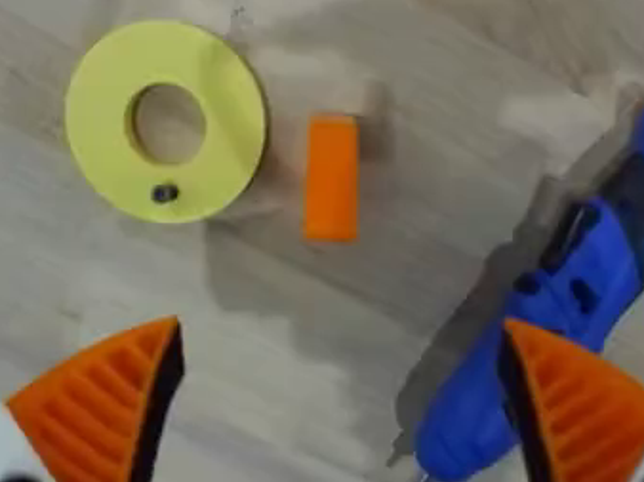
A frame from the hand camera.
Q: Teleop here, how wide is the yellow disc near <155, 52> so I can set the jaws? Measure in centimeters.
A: 8.9 cm.
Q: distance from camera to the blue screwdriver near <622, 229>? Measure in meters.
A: 0.310 m.
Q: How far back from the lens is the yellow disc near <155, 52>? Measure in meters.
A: 0.303 m.
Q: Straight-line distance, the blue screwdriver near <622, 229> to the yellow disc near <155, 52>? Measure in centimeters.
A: 22.0 cm.
